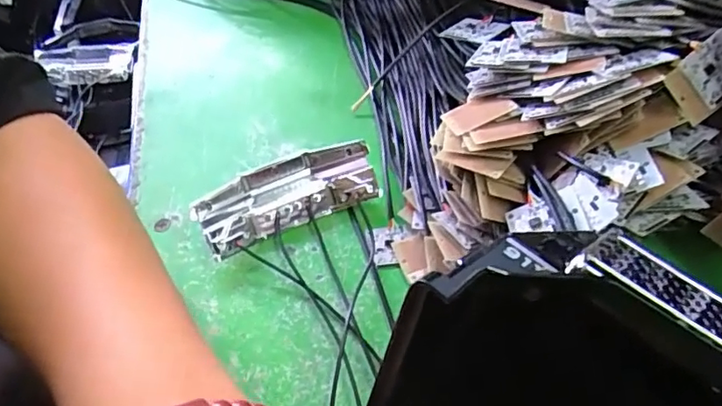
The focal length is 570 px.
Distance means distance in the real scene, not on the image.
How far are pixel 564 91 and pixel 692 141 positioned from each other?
60 millimetres

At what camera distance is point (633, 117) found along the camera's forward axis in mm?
255

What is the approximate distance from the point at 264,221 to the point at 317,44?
0.173 meters

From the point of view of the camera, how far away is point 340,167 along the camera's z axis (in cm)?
31.8

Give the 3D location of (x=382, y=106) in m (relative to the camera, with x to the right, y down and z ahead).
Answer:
(0.014, -0.062, 0.366)

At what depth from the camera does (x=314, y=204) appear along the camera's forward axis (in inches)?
12.40

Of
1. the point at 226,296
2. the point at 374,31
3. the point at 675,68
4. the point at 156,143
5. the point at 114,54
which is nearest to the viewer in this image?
the point at 675,68

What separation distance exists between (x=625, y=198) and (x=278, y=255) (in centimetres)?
16.9

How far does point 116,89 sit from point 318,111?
287 millimetres

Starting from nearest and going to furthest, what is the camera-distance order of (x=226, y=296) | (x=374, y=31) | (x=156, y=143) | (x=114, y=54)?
(x=226, y=296) < (x=156, y=143) < (x=374, y=31) < (x=114, y=54)

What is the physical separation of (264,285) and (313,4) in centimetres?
25.5

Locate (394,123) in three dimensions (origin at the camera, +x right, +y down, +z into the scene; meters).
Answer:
(0.021, -0.049, 0.355)

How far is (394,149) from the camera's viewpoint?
1.123ft

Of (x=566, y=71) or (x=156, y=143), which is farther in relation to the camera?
(x=156, y=143)

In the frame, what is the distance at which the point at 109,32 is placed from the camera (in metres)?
0.596

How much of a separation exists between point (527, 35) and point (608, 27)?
38 millimetres

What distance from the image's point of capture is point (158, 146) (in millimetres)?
368

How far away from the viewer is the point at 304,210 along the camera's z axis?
31.4cm

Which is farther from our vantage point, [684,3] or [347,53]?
[347,53]

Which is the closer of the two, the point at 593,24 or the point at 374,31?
the point at 593,24

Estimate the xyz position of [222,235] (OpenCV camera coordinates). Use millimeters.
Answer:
(-72, 17, 299)

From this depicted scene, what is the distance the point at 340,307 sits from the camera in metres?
0.282

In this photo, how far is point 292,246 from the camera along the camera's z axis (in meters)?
0.307
